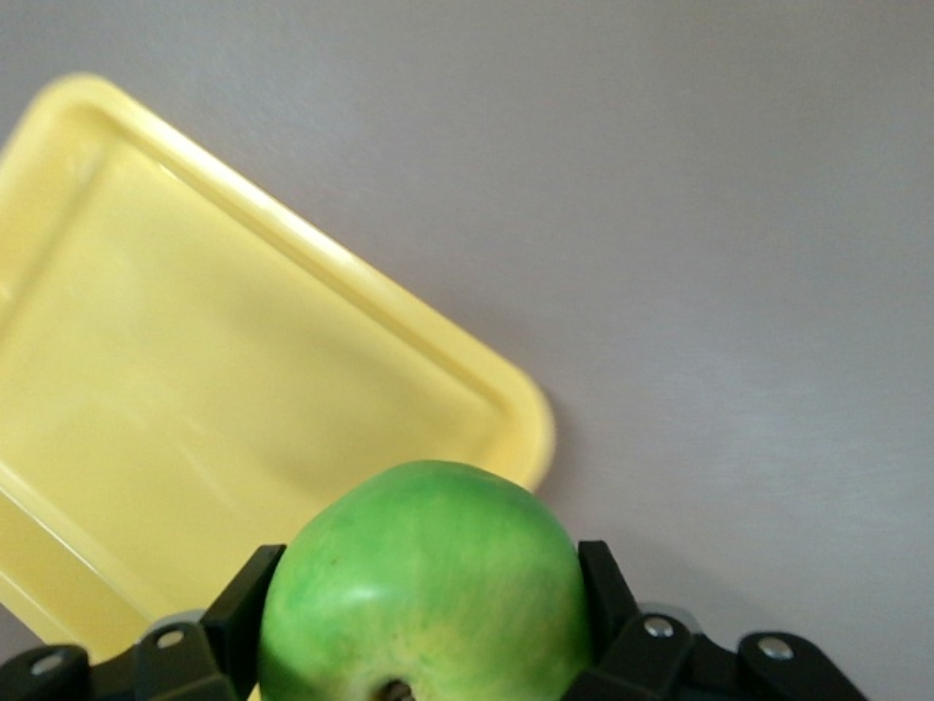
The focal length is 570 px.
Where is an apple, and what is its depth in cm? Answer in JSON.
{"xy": [432, 587], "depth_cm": 11.5}
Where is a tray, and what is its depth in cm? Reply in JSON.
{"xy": [212, 368], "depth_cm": 31.2}
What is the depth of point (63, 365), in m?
0.327
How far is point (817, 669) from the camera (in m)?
0.094
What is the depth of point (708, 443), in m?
0.273
